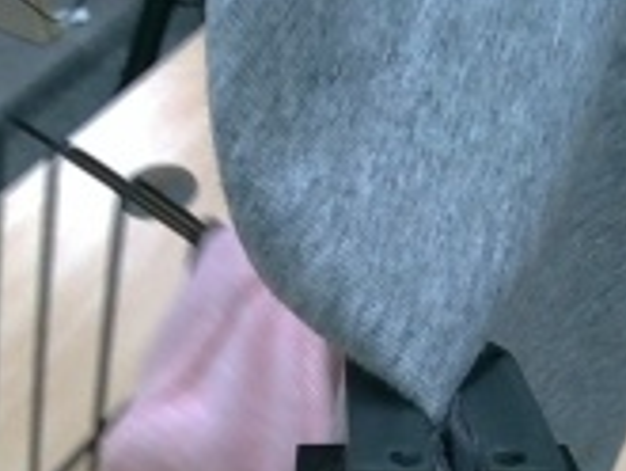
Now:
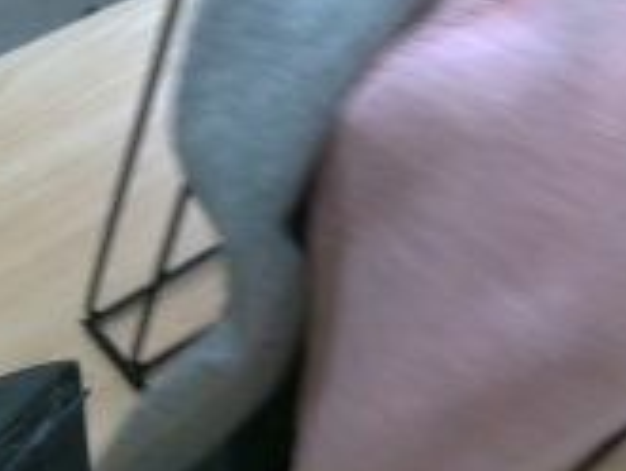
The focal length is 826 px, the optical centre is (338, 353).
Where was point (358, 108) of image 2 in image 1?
[115, 457]
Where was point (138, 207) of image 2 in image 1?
[9, 429]
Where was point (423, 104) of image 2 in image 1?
[151, 454]
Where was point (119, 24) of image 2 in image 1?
out of view
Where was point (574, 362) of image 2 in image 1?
out of view
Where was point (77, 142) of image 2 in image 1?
out of view
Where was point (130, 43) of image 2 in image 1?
out of view
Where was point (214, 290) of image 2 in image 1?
out of view
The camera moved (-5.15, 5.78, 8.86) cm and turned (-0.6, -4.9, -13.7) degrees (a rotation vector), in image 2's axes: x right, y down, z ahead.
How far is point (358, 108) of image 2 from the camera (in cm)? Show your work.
Same point in image 1: (115, 457)
Lens distortion: small
Without the rotation = (115, 457) rotated by (0.6, 4.9, 13.7) degrees = (172, 400)
Disparity in y = 400 − 108 = 292 px
Pixels from centre = 400 − 353 = 47 px
Depth = (focal length × move down − pixels from centre × move ahead) / disparity = (826 × 5.78 − 47 × 8.86) / 292 = (4774.28 − 416.42) / 292 = 4357.86 / 292 = 14.9 cm
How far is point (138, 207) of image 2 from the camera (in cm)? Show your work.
Same point in image 1: (9, 429)
Lens distortion: small
Without the rotation = (9, 429) rotated by (0.6, 4.9, 13.7) degrees = (81, 349)
Disparity in y = 349 − 207 = 142 px
Pixels from centre = 349 − 353 = -4 px
Depth = (focal length × move down − pixels from centre × move ahead) / disparity = (826 × 5.78 − (-4) × 8.86) / 142 = (4774.28 − (-35.44)) / 142 = 4809.72 / 142 = 33.9 cm
